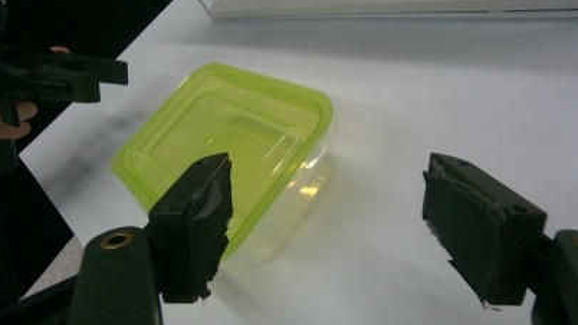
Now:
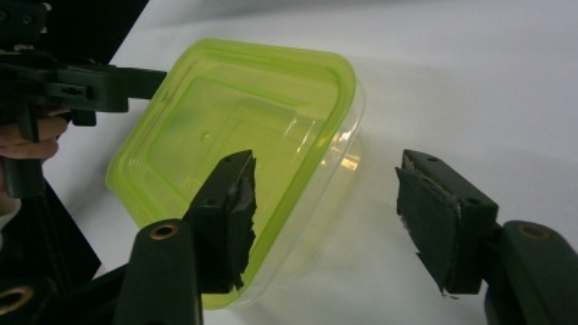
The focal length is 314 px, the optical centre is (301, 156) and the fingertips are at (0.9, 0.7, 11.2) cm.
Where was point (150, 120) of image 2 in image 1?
[157, 121]
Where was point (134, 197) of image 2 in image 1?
[136, 182]
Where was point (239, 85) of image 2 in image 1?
[242, 104]
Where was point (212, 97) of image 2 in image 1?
[216, 109]
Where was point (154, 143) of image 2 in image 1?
[160, 140]
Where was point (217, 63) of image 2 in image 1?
[224, 84]
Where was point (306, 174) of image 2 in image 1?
[283, 182]
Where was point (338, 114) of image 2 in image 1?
[315, 137]
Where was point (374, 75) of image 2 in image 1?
[347, 111]
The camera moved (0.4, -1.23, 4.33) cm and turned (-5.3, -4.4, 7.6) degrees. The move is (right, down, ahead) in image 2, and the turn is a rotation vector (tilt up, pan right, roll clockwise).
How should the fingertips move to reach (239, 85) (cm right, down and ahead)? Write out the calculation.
Match in image 1: (242, 104)
Lens distortion: small
Without the rotation = (242, 104) rotated by (5.3, 4.4, -7.6) degrees = (257, 81)
Parallax in x = 257 - 239 = 18 px
Pixels from centre = 257 - 301 = -44 px
Depth = (focal length * move right - pixels from centre * move ahead) / parallax = (314 * 0.4 - (-44) * 4.33) / 18 = (125.6 - (-190.52)) / 18 = 316.12 / 18 = 17.6 cm
Right of the camera = (x - centre x) * depth / focal length = (239 - 301) * 17.6 / 314 = -3.5 cm
Down from the camera = (y - centre y) * depth / focal length = (85 - 156) * 17.6 / 314 = -4.0 cm
Offset = (right, down, depth) - fingertips = (-3.5, -4.0, 17.6) - (0.9, 0.7, 11.2) = (-4.4, -4.7, 6.4) cm
Between the fingers? no
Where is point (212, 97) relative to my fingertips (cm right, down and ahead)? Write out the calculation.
Match in image 1: (216, 109)
Lens distortion: small
Without the rotation = (216, 109) rotated by (5.3, 4.4, -7.6) degrees = (233, 90)
Parallax in x = 233 - 212 = 21 px
Pixels from centre = 233 - 301 = -68 px
Depth = (focal length * move right - pixels from centre * move ahead) / parallax = (314 * 0.4 - (-68) * 4.33) / 21 = (125.6 - (-294.44)) / 21 = 420.04 / 21 = 20.0 cm
Right of the camera = (x - centre x) * depth / focal length = (212 - 301) * 20.0 / 314 = -5.7 cm
Down from the camera = (y - centre y) * depth / focal length = (97 - 156) * 20.0 / 314 = -3.8 cm
Offset = (right, down, depth) - fingertips = (-5.7, -3.8, 20.0) - (0.9, 0.7, 11.2) = (-6.6, -4.5, 8.8) cm
Between the fingers? no
